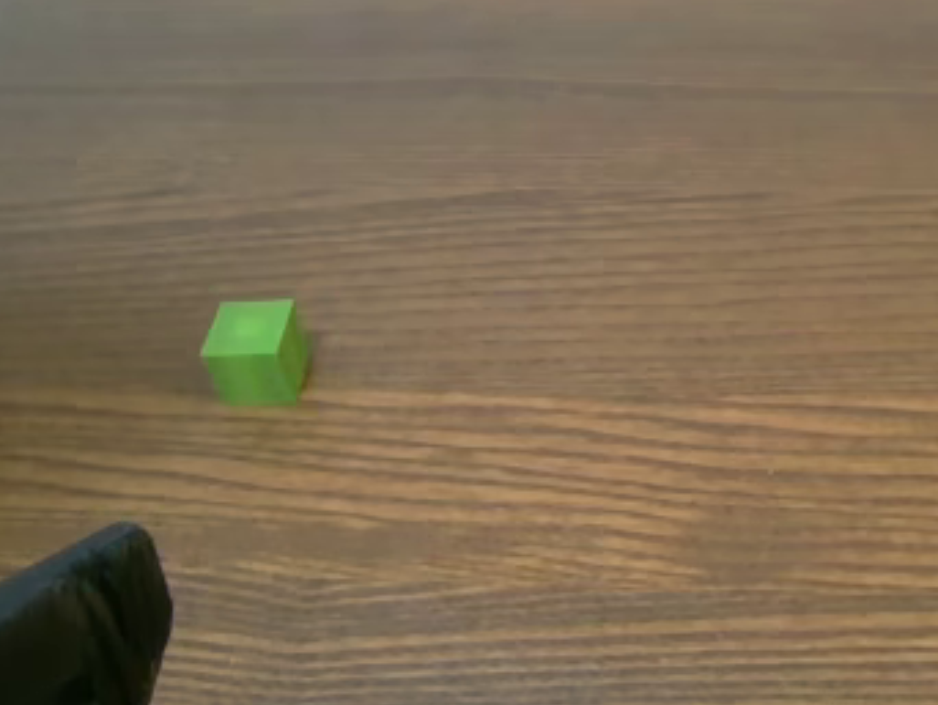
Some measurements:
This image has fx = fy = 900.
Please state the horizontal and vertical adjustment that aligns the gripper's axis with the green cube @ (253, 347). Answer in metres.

Left: 0.123 metres and down: 0.085 metres.

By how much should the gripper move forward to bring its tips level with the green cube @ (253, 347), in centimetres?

18.9 centimetres.

